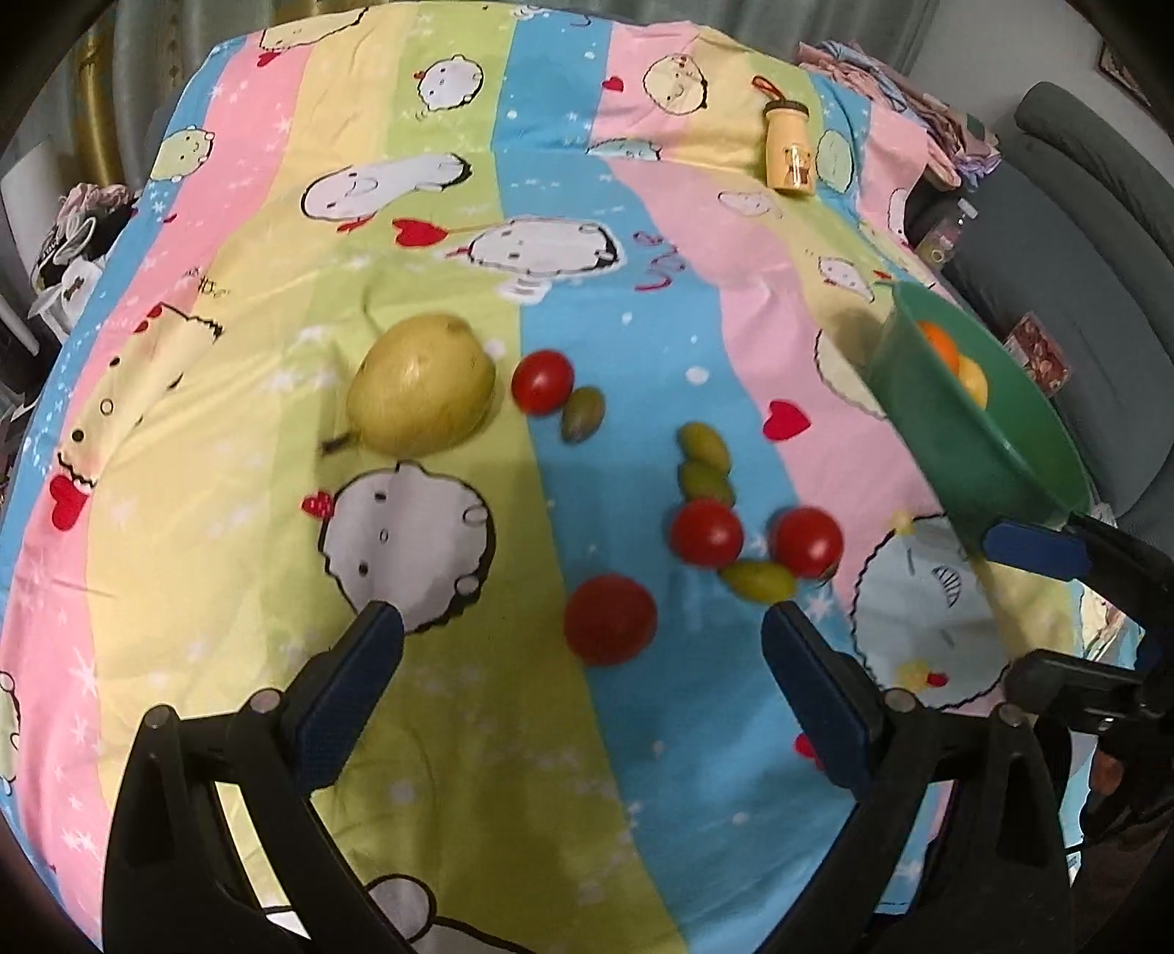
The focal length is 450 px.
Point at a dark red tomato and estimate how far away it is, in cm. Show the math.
Location: (609, 617)
Edges: (563, 619), (657, 619)
Span in pixels = 657 - 563 = 94 px
True span: about 3.2 cm
Distance = focal length * true span / span in pixels = 450 * 3.2 / 94 = 15.3 cm
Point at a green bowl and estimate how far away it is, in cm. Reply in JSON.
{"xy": [952, 445], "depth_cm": 17.3}
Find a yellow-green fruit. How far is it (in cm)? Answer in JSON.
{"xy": [422, 389], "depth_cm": 15.9}
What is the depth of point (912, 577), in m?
0.174
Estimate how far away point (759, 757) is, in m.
0.138
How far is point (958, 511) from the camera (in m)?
0.182
